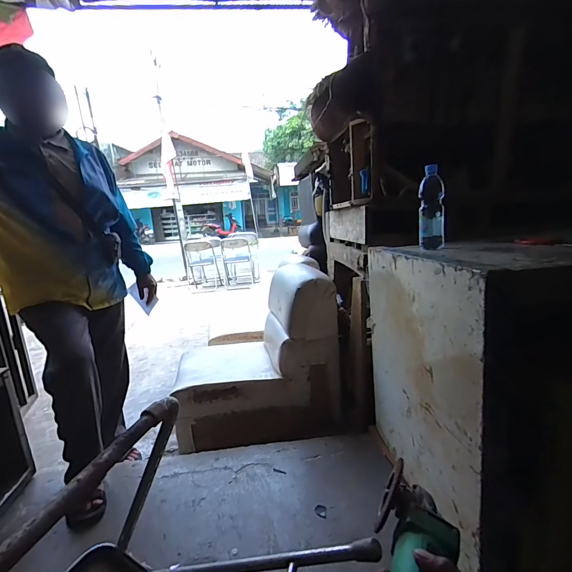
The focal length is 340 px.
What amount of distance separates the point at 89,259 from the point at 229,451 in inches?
32.68

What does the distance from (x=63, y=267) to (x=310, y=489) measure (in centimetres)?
104.5

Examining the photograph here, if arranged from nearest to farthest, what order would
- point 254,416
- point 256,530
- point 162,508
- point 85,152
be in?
1. point 256,530
2. point 162,508
3. point 85,152
4. point 254,416

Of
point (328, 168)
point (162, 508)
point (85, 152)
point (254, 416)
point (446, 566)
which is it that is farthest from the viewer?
point (328, 168)

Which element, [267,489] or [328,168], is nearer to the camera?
[267,489]

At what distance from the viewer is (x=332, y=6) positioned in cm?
121.6

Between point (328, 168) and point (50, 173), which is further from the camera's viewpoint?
point (328, 168)

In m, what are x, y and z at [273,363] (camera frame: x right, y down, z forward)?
(-0.058, 0.348, 1.540)

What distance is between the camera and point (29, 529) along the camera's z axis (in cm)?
32.7

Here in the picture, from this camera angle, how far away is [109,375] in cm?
127.9

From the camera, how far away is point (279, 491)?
41.26 inches

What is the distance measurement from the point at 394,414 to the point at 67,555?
3.181ft

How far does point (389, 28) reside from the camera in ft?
3.743

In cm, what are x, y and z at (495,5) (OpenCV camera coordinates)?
(63.6, -85.4, 104.0)

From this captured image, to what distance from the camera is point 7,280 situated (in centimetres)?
104.6

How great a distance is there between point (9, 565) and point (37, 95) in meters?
1.203

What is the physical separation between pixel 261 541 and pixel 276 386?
1.970 ft

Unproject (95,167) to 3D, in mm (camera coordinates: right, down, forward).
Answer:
(-647, -402, 1164)

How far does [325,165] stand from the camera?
165.2 cm

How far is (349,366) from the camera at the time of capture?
148.5cm

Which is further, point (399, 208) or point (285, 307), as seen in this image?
point (285, 307)

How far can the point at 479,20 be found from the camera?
3.514ft

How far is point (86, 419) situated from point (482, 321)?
43.58 inches
